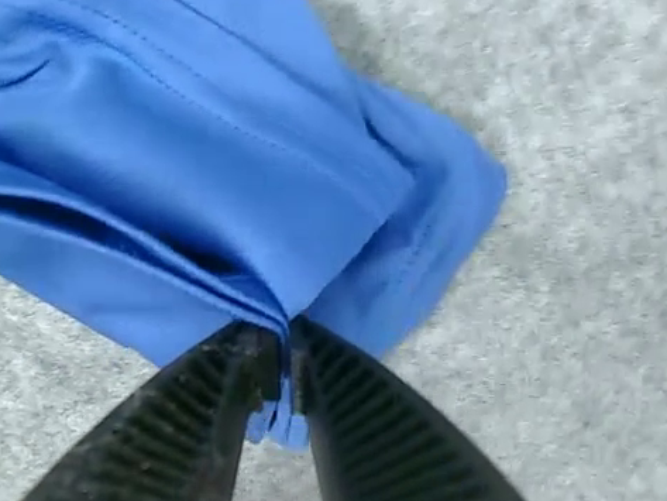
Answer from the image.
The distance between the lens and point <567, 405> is 8.7 inches.
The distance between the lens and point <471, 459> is 3.6 inches.
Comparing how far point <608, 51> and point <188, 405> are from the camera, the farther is point <608, 51>.
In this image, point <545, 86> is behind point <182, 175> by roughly 1.2 inches.
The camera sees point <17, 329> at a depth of 7.8 inches.
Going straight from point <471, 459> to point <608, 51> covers 5.2 inches.
